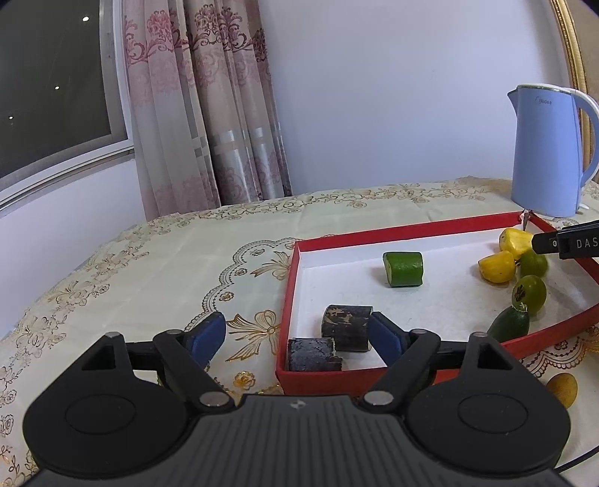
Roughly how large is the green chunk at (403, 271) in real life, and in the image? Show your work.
Real span ≈ 3.2 cm
Endpoints: (402, 251), (404, 286)
Apparent span = sqrt((404 - 402)^2 + (286 - 251)^2) = 35 px
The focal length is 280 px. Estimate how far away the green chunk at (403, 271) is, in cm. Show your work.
Depth = focal length * real span / apparent span = 280 * 3.2 / 35 = 25.6 cm
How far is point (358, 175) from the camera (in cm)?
122.6
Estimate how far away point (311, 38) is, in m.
0.998
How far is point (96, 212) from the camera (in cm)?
74.7
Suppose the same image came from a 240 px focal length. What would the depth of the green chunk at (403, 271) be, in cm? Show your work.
Depth = focal length * real span / apparent span = 240 * 3.2 / 35 = 21.9 cm
